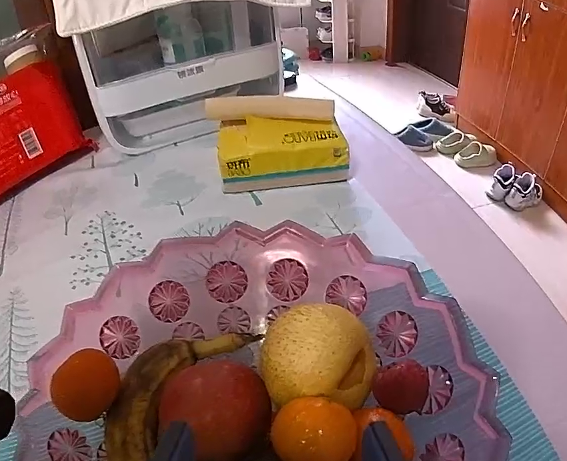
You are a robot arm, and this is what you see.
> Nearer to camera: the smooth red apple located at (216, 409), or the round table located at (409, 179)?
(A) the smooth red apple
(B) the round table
(A)
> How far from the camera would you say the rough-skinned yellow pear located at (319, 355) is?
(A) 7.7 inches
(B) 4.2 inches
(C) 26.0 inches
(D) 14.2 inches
(A)
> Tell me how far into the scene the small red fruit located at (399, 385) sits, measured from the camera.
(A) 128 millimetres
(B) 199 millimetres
(B)
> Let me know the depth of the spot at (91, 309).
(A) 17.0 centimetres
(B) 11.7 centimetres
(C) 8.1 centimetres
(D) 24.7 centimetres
(D)
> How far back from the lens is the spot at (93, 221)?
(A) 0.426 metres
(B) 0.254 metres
(A)
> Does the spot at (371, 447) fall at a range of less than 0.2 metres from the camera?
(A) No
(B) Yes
(B)
